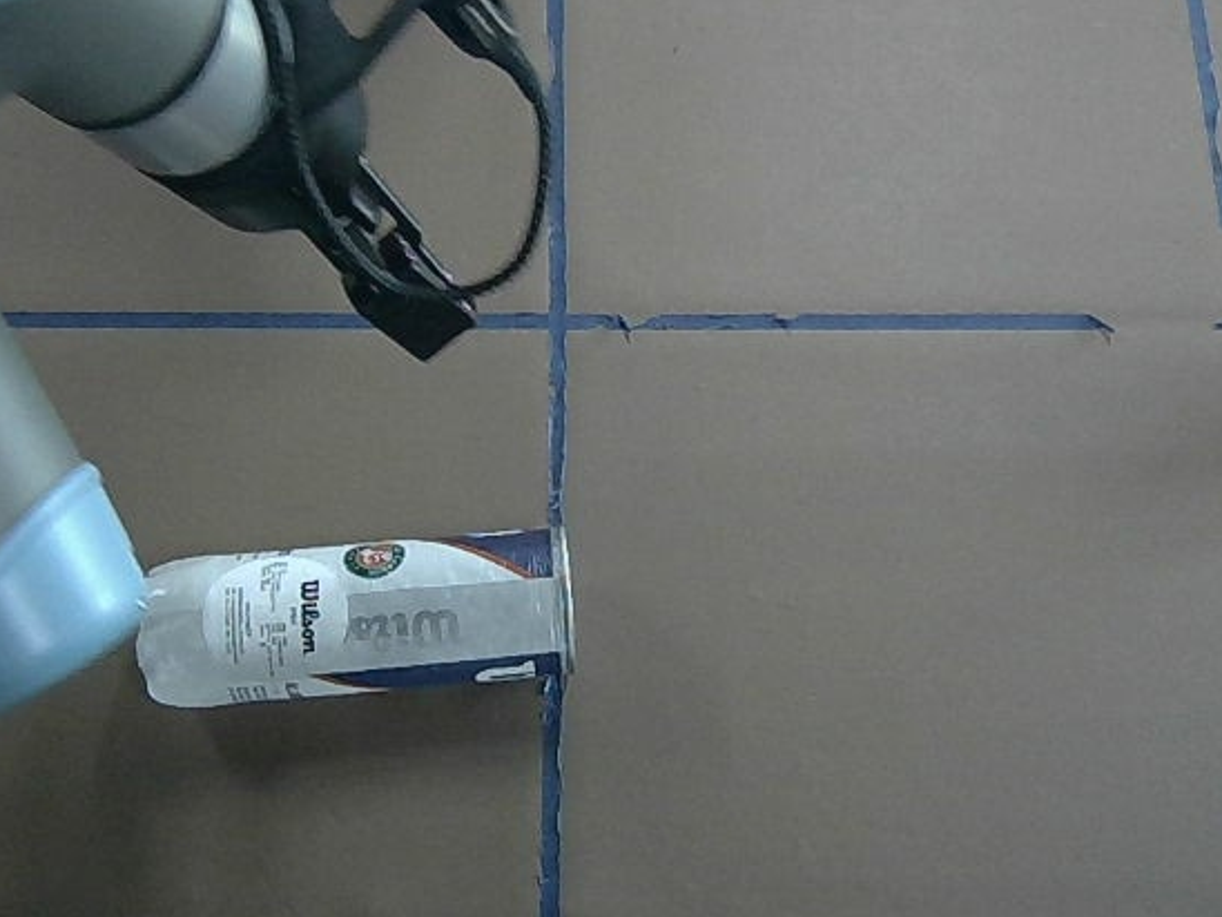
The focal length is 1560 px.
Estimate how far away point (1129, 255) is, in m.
0.92
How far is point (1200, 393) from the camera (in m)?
0.89
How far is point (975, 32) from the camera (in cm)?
97.5
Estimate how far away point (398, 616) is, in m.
0.78
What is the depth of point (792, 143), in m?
0.94
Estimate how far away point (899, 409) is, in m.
0.89
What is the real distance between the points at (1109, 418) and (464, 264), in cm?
37.9
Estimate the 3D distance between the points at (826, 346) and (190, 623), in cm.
38.7
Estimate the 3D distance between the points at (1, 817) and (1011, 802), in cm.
51.6
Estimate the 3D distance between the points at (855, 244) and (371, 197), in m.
0.41
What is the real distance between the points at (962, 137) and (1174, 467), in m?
0.24
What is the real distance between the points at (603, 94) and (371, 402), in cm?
24.4
